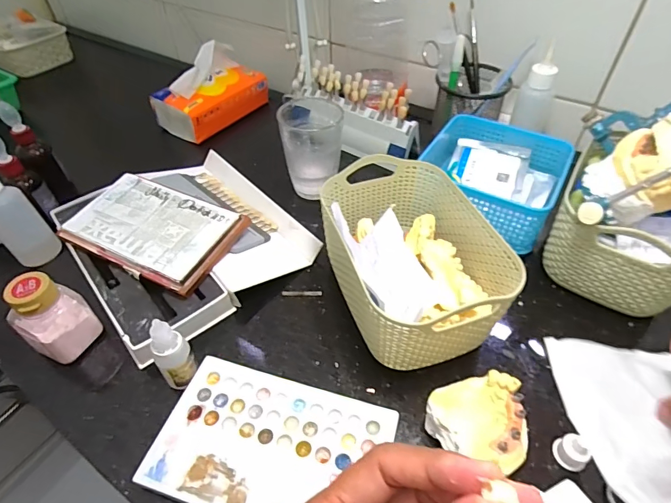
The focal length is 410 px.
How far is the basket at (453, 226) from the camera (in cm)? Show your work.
Edges: (369, 155), (469, 352)
Physical size ≈ 18.6 cm
Size in the image = √((469 − 369)² + (352 − 155)²) = 221 px
Depth = focal length × physical size / size in the image = 410 × 18.6 / 221 = 34.5 cm
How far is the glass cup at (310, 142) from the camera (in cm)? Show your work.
Edges: (310, 96), (310, 200)
Physical size ≈ 11.3 cm
Size in the image = 200 − 96 = 104 px
Depth = focal length × physical size / size in the image = 410 × 11.3 / 104 = 44.5 cm
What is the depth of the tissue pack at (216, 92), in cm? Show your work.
Edges: (157, 122), (232, 49)
Physical size ≈ 17.6 cm
Size in the image = √((232 − 157)² + (122 − 49)²) = 105 px
Depth = focal length × physical size / size in the image = 410 × 17.6 / 105 = 68.7 cm
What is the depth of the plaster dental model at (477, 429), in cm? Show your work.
Edges: (505, 373), (505, 475)
Physical size ≈ 6.9 cm
Size in the image = 475 − 373 = 102 px
Depth = focal length × physical size / size in the image = 410 × 6.9 / 102 = 27.7 cm
